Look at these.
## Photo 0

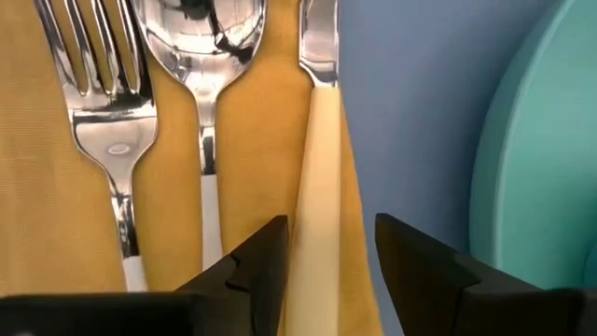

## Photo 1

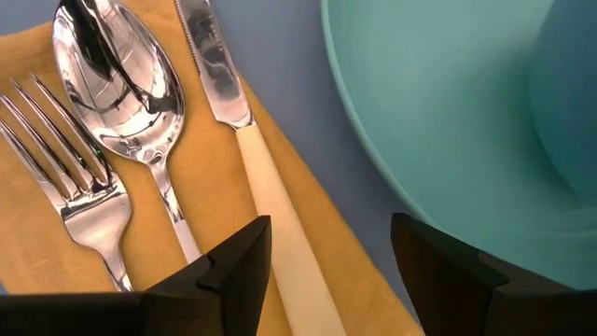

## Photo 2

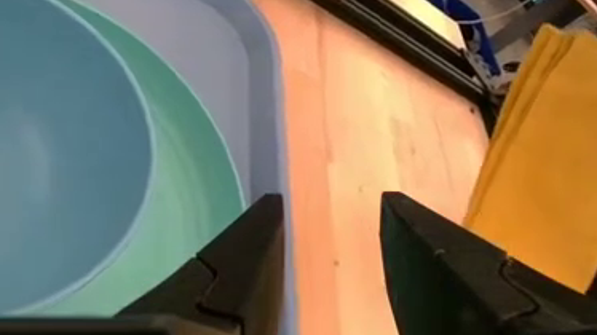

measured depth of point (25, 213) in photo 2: 25 cm
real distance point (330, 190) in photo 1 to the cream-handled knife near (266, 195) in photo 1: 3 cm
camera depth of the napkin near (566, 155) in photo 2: 41 cm
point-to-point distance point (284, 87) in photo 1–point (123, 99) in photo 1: 7 cm
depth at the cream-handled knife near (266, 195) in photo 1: 12 cm
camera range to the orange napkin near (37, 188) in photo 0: 10 cm
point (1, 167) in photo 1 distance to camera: 11 cm
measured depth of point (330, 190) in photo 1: 14 cm
